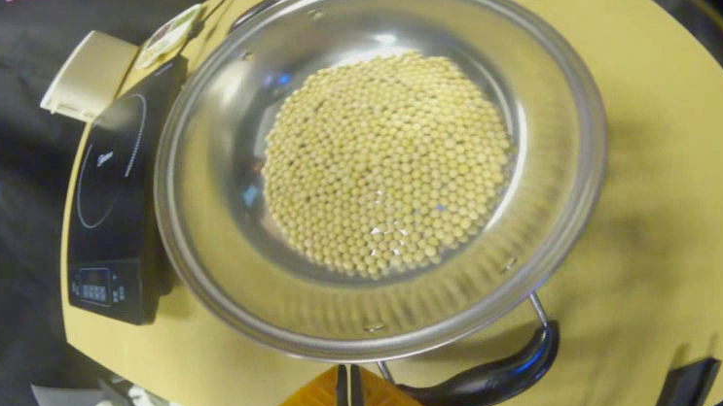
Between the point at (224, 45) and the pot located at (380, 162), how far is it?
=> 17.3 cm
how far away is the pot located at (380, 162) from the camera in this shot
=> 21.9 cm
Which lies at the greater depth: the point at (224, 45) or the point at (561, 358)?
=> The point at (224, 45)
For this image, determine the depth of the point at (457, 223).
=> 18.9 cm
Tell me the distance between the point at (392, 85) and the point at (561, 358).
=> 25.2 cm
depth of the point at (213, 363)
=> 24.0 cm
